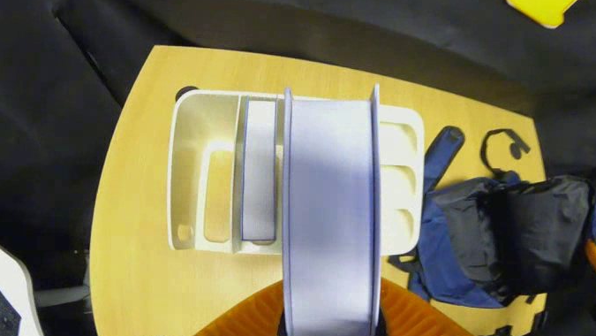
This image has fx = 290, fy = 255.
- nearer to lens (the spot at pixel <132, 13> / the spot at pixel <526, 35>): The spot at pixel <526, 35>.
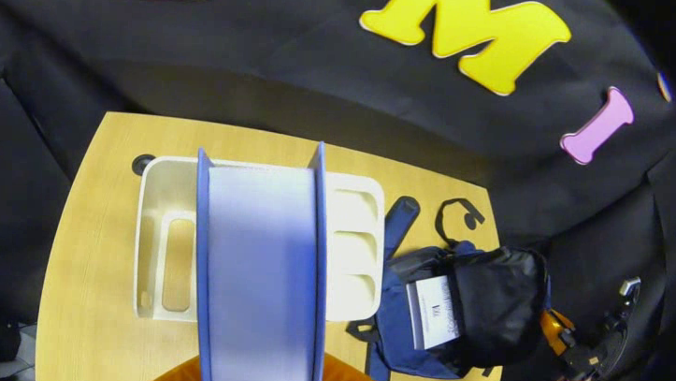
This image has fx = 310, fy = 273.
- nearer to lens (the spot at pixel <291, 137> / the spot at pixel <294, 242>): The spot at pixel <294, 242>.
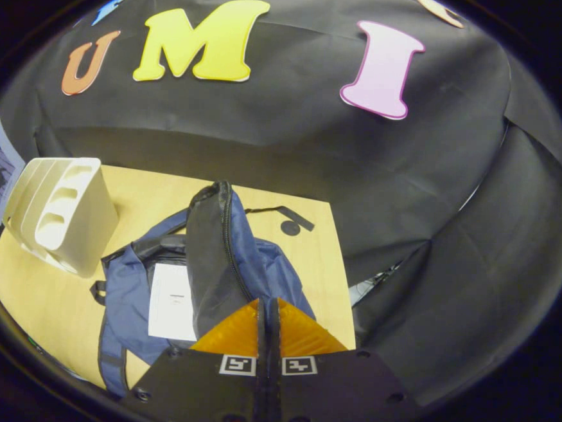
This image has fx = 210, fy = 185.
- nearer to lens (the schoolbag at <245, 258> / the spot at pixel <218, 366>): The spot at pixel <218, 366>.
